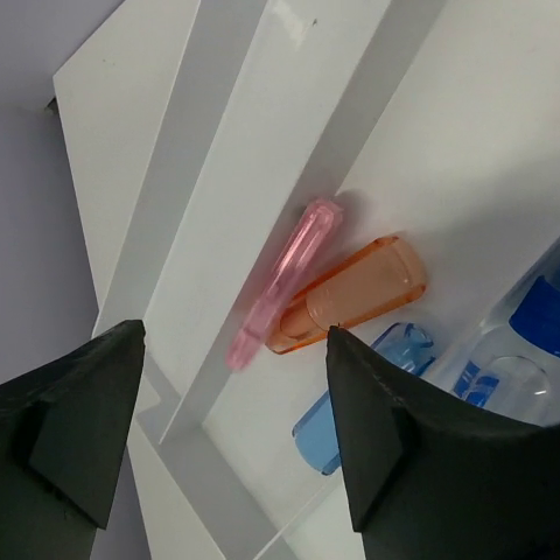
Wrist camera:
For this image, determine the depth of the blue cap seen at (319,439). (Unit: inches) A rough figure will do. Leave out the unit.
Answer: 8
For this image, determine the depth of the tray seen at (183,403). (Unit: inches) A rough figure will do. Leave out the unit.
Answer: 10
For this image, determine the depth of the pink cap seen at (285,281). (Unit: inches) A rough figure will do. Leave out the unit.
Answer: 8
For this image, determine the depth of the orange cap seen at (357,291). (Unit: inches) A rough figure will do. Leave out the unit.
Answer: 7
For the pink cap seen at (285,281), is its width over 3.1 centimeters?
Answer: no
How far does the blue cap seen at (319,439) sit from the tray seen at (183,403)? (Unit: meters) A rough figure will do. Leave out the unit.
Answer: 0.09
